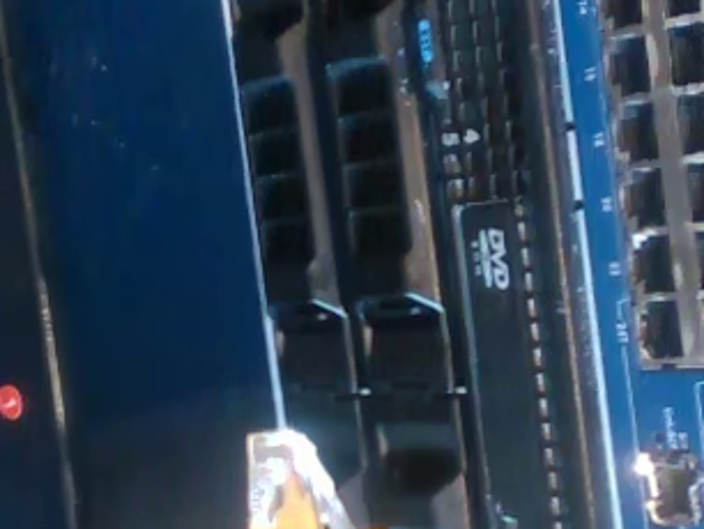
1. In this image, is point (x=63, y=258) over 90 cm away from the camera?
no
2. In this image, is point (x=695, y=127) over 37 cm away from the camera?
no
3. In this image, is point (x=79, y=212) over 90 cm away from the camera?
no
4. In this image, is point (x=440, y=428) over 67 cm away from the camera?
no
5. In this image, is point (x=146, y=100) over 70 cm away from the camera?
no
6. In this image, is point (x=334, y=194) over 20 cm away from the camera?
yes
